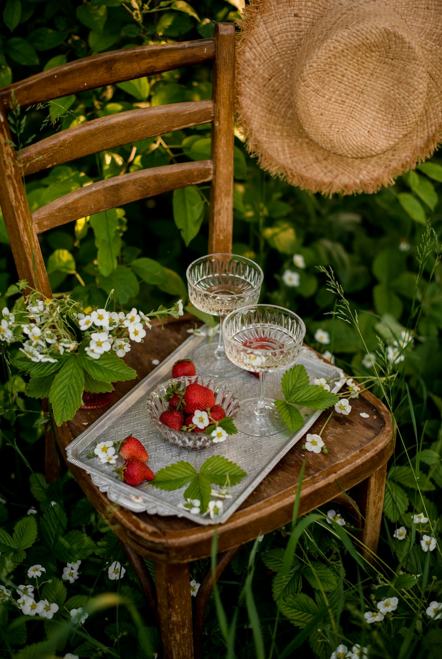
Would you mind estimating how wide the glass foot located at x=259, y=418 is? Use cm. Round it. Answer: 6 cm
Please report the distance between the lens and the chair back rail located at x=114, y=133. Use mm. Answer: 1079 mm
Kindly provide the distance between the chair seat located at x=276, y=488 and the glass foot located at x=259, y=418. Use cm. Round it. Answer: 11 cm
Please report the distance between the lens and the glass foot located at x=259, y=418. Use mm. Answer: 1079 mm
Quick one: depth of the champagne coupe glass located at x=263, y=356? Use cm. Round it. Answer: 103 cm
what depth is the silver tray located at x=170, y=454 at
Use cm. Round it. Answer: 103 cm
